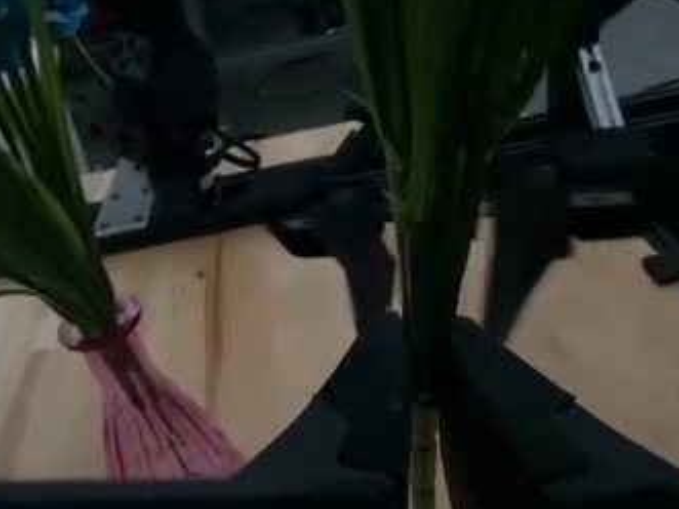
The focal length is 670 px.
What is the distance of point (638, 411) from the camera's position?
36.8 cm

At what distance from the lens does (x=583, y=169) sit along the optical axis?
28.0cm

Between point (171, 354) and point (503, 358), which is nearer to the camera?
point (503, 358)

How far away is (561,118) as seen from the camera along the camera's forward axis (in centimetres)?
58.6

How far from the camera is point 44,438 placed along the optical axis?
1.432ft

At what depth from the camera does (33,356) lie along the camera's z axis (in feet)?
1.668

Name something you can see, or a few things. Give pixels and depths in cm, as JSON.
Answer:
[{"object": "stems", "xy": [419, 169], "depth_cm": 9.2}]

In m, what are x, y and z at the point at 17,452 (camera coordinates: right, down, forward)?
(-0.202, 0.124, 0.430)

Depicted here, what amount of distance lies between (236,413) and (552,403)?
1.213 feet

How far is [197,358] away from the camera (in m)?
0.473

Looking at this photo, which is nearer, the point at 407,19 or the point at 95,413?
the point at 407,19

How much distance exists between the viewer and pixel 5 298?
579 millimetres

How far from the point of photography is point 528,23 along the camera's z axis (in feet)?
0.271

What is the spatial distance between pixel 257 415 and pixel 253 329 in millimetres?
83

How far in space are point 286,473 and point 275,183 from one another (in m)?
0.556

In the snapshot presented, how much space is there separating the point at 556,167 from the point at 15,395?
397 mm

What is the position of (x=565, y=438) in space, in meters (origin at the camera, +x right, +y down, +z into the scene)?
(0.023, 0.018, 0.065)
